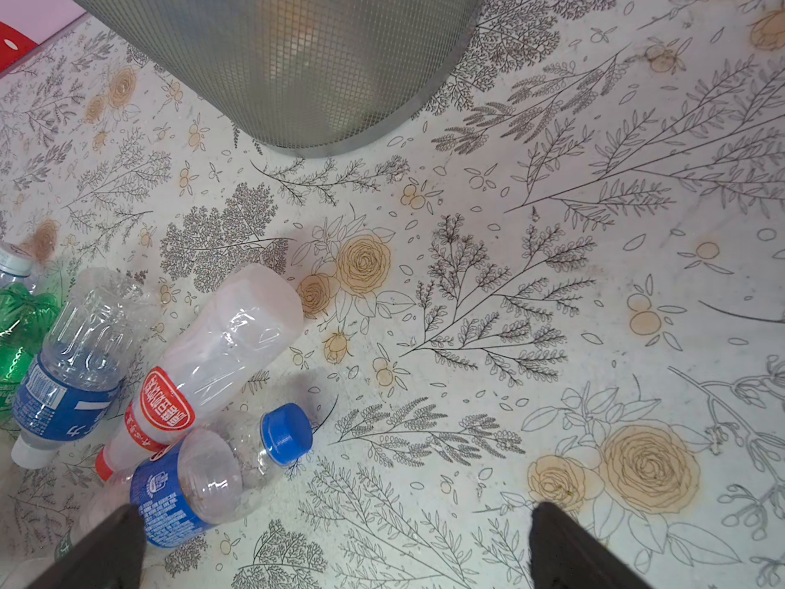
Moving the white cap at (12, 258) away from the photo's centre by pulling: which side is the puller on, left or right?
Left.
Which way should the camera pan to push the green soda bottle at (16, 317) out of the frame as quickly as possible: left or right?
Right.
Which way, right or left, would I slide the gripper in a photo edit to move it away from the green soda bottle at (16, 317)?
Right.
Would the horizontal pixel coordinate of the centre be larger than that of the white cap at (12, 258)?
Yes.
